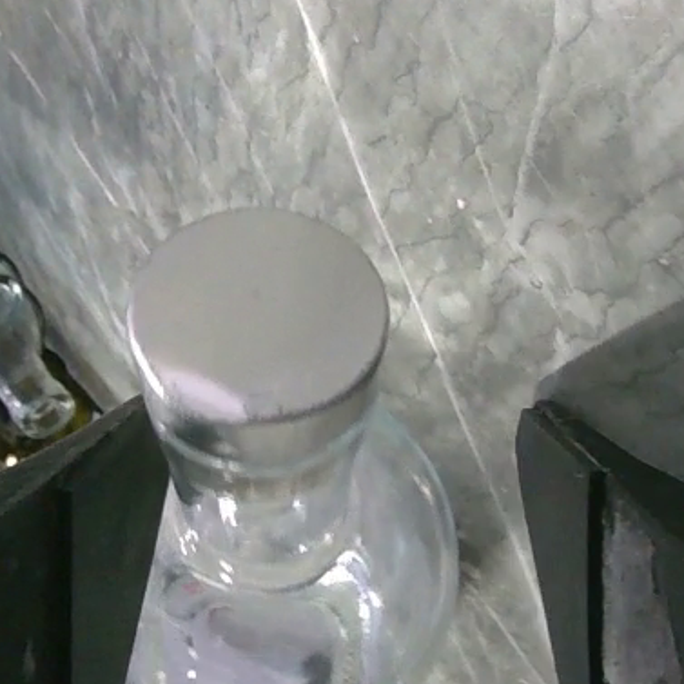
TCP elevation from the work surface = 1.1 inches
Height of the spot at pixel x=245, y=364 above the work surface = 2.0 inches
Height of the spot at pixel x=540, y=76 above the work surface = 0.0 inches
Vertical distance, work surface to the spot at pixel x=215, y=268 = 1.7 inches
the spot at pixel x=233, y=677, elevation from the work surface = 2.7 inches
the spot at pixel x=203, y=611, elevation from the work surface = 2.6 inches
